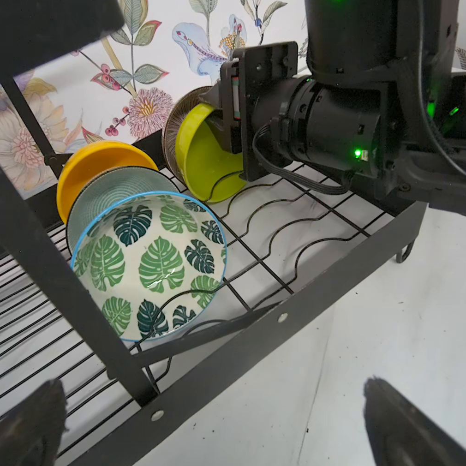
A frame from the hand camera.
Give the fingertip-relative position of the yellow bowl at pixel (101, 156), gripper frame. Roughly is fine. Left: 11 centimetres, up: 1 centimetre, forward: 24 centimetres.
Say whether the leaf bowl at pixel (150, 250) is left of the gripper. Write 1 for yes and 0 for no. 1
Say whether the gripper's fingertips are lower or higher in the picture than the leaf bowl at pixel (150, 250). The gripper's fingertips are lower in the picture.
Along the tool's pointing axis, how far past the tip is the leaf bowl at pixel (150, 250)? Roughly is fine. About 18 centimetres.
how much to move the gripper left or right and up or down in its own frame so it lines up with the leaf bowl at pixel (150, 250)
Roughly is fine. Move the gripper 6 centimetres to the left and 6 centimetres down.
